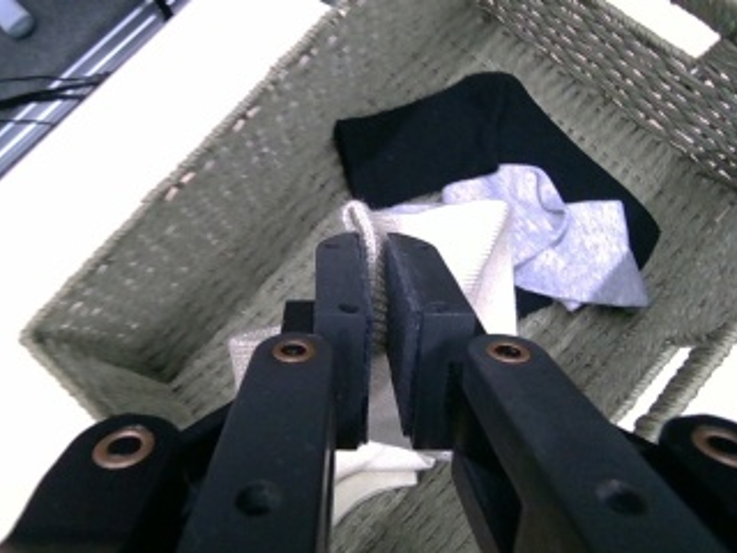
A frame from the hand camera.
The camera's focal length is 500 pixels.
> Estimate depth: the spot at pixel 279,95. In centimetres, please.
28.6 cm
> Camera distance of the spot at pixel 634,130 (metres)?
0.378 m
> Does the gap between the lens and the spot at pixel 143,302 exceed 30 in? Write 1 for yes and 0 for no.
0
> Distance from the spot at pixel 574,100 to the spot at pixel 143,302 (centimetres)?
34.2 cm
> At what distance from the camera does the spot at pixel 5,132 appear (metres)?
1.096 m
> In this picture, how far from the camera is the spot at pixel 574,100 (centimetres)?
38.4 cm
